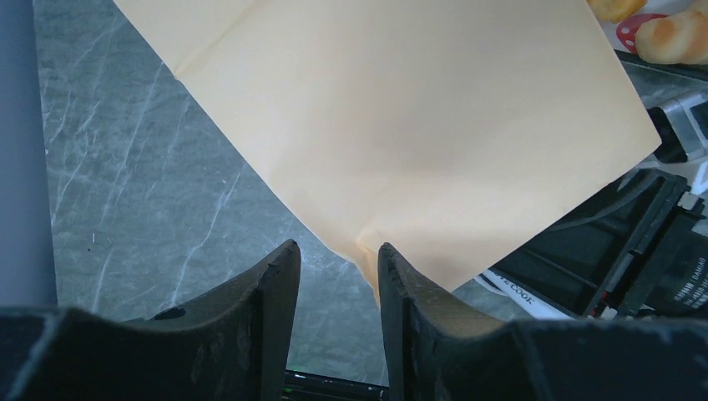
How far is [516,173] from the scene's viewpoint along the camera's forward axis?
0.216m

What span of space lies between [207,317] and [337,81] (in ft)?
0.568

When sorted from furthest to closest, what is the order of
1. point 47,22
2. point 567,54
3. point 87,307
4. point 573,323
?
point 87,307 > point 47,22 > point 567,54 > point 573,323

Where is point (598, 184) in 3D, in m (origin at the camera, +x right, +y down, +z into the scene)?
(0.145, -0.011, 0.212)

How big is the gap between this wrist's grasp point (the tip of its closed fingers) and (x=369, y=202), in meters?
0.079

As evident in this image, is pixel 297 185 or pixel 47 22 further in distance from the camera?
pixel 47 22

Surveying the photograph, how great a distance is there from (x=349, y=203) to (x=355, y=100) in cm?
6.2

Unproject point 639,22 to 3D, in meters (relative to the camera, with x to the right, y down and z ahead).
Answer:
(0.212, -0.133, 0.264)

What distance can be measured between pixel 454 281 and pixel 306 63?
6.35 inches

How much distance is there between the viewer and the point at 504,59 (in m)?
0.206

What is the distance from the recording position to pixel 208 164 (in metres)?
0.339

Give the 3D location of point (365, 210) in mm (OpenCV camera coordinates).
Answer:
(8, 5, 226)

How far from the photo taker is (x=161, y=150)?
341 mm

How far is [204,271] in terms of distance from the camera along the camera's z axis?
0.364 meters

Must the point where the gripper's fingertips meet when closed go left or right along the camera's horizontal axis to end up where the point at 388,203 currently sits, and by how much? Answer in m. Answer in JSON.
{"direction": "right", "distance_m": 0.028}

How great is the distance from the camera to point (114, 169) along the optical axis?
350 mm

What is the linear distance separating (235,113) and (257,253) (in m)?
0.174

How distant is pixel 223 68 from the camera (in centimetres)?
21.2

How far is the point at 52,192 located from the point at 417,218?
0.373m

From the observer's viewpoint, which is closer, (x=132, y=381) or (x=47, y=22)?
(x=132, y=381)

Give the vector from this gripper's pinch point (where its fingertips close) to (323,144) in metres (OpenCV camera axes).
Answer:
(-0.012, -0.053, 0.070)

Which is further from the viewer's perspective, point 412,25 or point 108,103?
point 108,103

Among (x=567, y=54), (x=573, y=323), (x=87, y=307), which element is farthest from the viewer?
(x=87, y=307)

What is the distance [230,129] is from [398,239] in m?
0.123

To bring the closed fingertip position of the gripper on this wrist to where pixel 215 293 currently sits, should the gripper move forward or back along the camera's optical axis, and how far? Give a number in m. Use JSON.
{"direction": "back", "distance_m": 0.062}

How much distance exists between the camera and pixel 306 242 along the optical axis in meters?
0.346

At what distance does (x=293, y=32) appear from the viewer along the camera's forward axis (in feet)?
0.684
